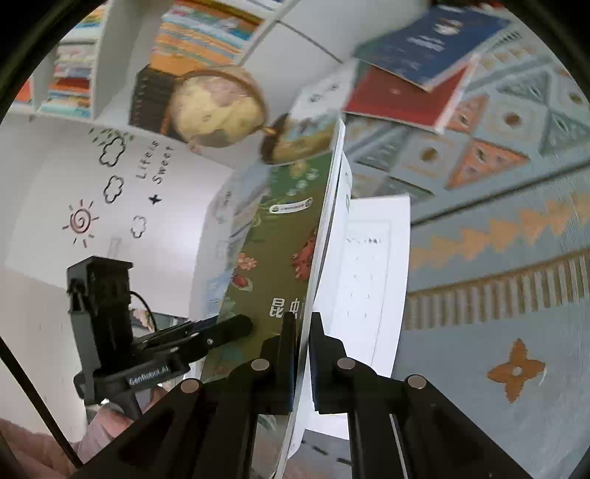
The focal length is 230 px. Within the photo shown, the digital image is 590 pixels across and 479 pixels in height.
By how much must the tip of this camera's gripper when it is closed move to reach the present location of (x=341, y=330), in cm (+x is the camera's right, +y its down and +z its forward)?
(3.7, 2.5, 5.9)

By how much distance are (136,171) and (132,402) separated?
6.434 ft

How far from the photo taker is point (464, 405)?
0.100 meters

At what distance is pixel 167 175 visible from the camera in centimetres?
159.9

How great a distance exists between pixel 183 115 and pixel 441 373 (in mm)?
492

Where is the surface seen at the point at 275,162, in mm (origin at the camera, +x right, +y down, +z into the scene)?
(-42, -182, 397)

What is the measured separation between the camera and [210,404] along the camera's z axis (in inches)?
2.52

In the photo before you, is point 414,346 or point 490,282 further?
point 414,346

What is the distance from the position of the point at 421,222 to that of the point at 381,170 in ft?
0.259

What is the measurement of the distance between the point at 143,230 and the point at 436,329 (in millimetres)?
1824

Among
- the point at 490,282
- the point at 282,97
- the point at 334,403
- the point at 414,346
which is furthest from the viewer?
the point at 282,97

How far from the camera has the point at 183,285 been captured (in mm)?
1557

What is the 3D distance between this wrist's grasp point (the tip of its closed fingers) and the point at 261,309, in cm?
6.6

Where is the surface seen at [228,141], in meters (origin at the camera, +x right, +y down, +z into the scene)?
(-0.134, -0.229, 0.383)

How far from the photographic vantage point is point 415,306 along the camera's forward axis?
0.158 m

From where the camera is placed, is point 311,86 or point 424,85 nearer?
point 424,85

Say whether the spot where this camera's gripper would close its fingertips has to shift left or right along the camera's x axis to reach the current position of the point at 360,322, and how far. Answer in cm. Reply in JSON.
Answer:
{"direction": "right", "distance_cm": 5.2}

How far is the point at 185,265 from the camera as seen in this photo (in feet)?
5.201

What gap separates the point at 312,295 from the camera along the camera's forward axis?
122mm

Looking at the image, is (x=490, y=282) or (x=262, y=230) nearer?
(x=490, y=282)

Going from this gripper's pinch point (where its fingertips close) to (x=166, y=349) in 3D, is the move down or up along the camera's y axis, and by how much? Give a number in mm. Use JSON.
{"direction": "down", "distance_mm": 28}

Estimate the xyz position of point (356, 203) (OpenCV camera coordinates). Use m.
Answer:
(0.060, -0.058, 0.226)

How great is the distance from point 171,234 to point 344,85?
1.645 meters

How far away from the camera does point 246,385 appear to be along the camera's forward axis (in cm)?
6.7

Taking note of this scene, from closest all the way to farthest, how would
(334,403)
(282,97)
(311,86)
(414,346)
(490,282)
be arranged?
(334,403) → (490,282) → (414,346) → (311,86) → (282,97)

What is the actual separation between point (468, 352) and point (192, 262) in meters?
1.774

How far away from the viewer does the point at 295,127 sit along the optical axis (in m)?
0.376
